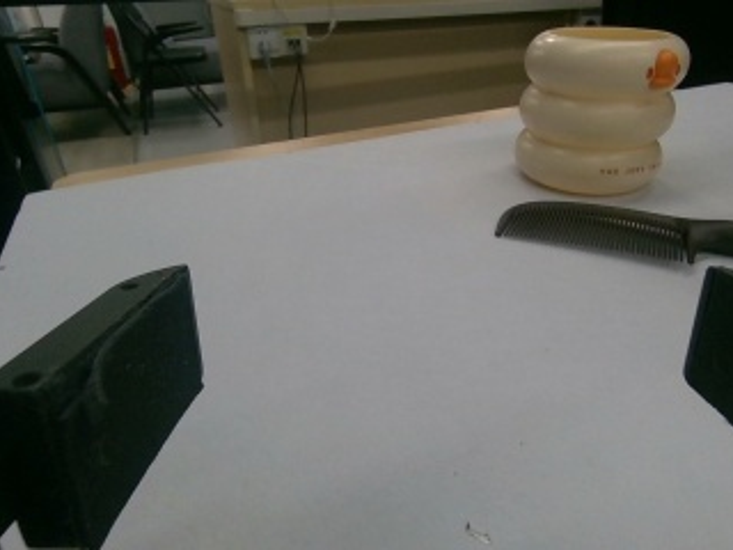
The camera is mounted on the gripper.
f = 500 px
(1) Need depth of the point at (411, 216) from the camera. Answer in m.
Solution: approx. 0.328 metres
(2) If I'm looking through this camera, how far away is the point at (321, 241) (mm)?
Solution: approx. 304 millimetres
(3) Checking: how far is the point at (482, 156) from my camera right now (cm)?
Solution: approx. 41.9 centimetres
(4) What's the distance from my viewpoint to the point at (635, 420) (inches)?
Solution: approx. 7.0 inches
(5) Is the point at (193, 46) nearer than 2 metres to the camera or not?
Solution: no
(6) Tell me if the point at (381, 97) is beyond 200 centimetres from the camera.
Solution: no
